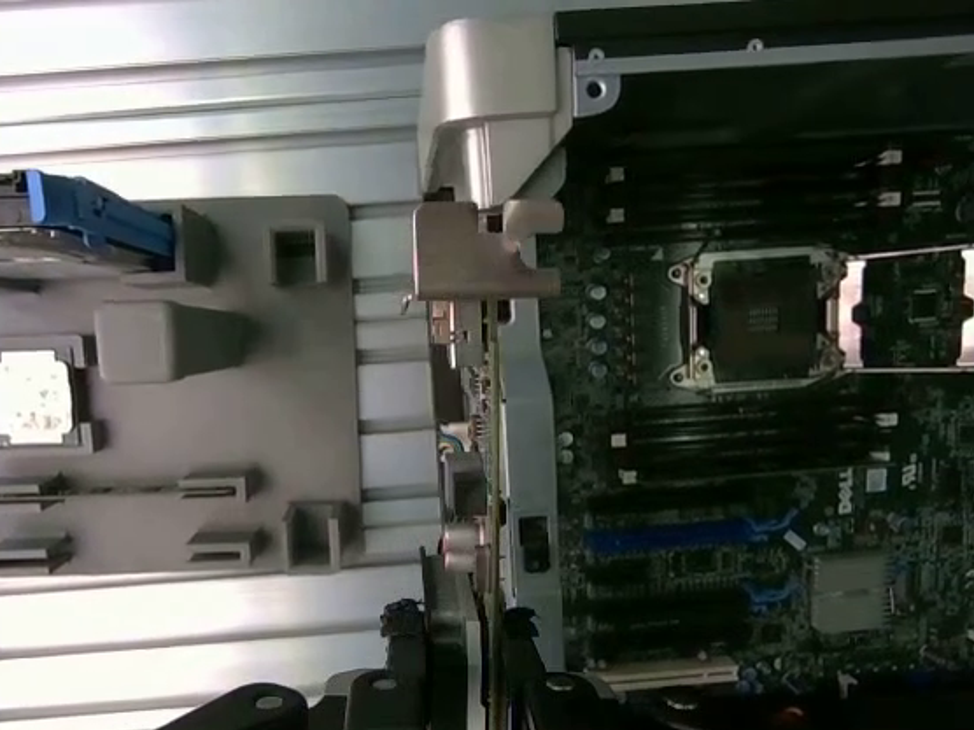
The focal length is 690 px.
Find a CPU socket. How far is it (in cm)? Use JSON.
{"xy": [759, 307], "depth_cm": 37.1}
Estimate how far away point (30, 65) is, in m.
0.36
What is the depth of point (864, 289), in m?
0.37
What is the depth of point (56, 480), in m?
0.38
